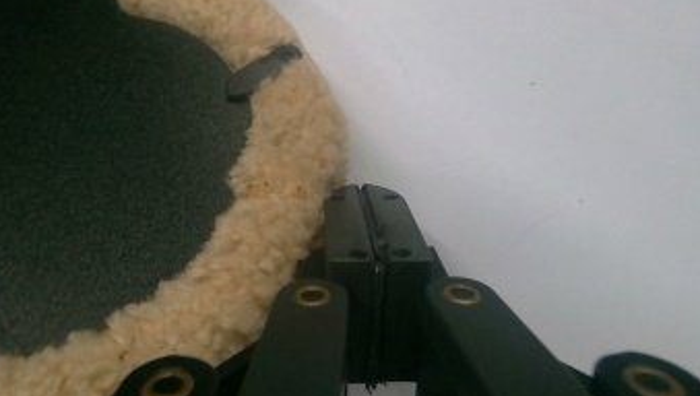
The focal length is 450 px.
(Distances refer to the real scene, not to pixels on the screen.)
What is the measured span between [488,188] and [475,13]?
7.4 cm

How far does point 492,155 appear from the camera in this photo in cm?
13.3

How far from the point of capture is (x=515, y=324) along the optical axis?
6.4 cm

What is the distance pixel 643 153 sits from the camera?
137mm

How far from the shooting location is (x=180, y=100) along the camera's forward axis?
124 mm

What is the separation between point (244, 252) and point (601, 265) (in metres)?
0.09

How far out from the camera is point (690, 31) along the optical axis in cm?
16.5

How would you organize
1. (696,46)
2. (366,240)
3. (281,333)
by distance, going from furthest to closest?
(696,46) > (366,240) > (281,333)

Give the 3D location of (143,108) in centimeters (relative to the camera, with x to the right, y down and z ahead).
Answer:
(-5.8, -2.5, 12.1)

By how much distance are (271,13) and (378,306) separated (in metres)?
0.11

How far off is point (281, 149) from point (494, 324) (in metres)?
0.06

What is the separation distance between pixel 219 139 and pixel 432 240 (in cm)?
6.1

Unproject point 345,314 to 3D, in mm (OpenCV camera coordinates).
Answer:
(-1, 17, 65)

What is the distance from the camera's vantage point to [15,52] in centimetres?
13.3

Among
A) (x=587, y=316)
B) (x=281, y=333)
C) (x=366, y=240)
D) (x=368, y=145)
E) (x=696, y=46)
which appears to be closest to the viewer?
(x=281, y=333)

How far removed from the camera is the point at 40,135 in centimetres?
11.2

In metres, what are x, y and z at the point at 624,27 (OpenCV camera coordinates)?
(0.097, -0.060, 0.164)

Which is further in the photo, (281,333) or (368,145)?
(368,145)

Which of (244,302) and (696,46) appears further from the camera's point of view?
(696,46)

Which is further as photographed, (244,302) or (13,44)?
(13,44)

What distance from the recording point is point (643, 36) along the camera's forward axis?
0.534 feet

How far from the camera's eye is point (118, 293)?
8.8 centimetres

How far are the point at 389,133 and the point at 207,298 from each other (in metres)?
0.07
